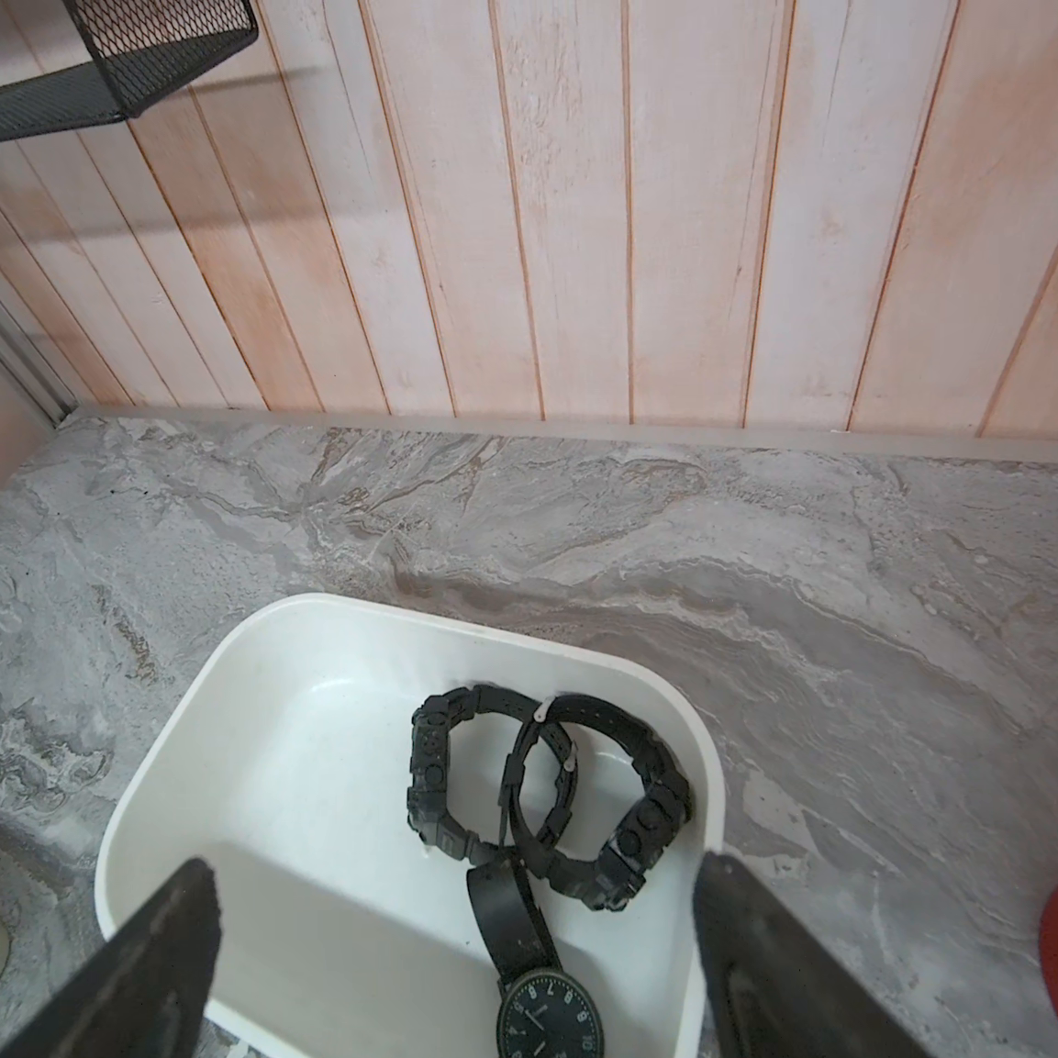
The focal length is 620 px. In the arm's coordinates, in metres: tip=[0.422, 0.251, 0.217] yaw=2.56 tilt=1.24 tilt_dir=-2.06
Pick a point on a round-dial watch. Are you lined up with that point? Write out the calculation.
Round-dial watch: pixel (540, 1017)
Spot straight below the gripper: (592, 1054)
Gap right in the picture ≈ -0.018 m
Gap up in the picture ≈ 0.011 m
Picture right, in the arm's axes = (cos(yaw), sin(yaw)) = (cos(2.56), sin(2.56)) = (-0.836, 0.549)
Picture up, in the arm's axes = (-sin(yaw), cos(yaw)) = (-0.549, -0.836)
Move = gap right × picture right + gap up × picture up = -0.018 × (-0.836, 0.549) + 0.011 × (-0.549, -0.836) = (0.009, -0.019) m
New position = tip + move = (0.422, 0.251) + (0.009, -0.019) = (0.431, 0.232) m
Length of the move = √(0.009² + (-0.019)²) = 0.021 m
Lined up (within 0.02 m)? 0.021 ≥ 0.02, so no
